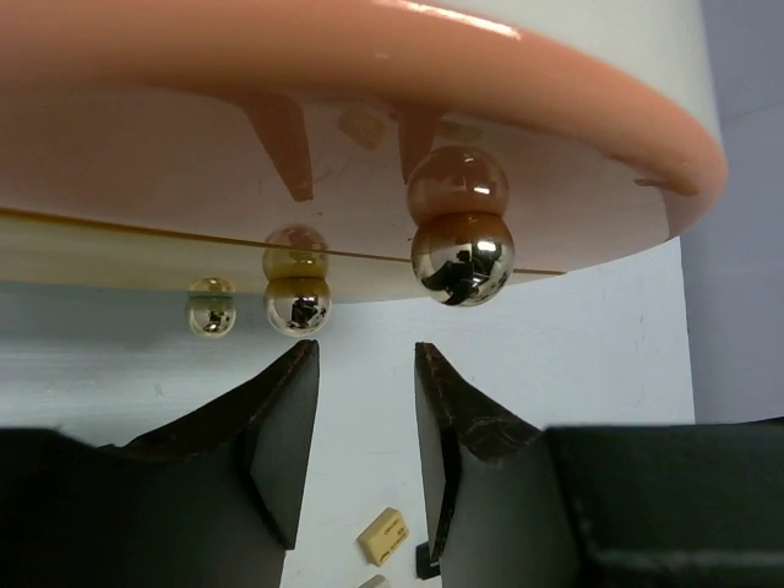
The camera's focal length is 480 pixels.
**Question:** Gripper tips nearest to the small speckled beige eraser block near (x=385, y=535) or the shiny round knob near (x=461, y=251)? Tell me briefly.
**Answer:** closer: the shiny round knob

